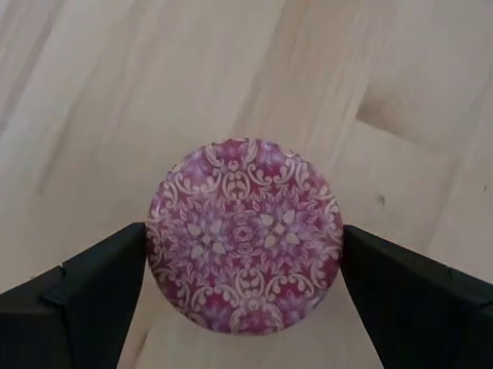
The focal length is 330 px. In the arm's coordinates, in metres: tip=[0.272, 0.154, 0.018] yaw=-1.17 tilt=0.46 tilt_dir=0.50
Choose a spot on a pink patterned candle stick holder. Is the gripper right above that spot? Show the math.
Pink patterned candle stick holder: pixel (244, 205)
Going straight down, the gripper lands at: (246, 239)
Gap right in the image ≈ -0.002 m
Gap up in the image ≈ 0.012 m
Image right, in the arm's axes = (cos(yaw), sin(yaw)) = (cos(-1.17), sin(-1.17)) = (0.390, -0.921)
Image up, in the arm's axes = (-sin(yaw), cos(yaw)) = (0.921, 0.390)
Move = gap right · image right + gap up · image up = -0.002 · (0.390, -0.921) + 0.012 · (0.921, 0.390) = (0.010, 0.007) m
Target = tip + move = (0.272, 0.154) + (0.010, 0.007) = (0.282, 0.161) m
Length of the move = √(0.010² + 0.007²) = 0.012 m
Lined up (within 0.02 m)? 0.012 < 0.02, so yes
